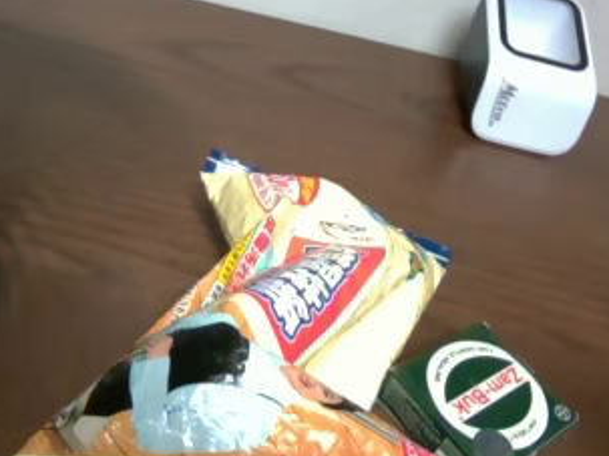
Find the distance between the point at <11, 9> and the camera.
47.8 centimeters
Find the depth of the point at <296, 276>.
23.1 centimeters
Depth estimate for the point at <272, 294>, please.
21.6 centimeters
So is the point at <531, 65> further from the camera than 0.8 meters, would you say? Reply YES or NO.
NO
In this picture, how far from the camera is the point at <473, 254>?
39.1 centimeters
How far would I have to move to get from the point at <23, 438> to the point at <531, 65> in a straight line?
40.2 centimeters
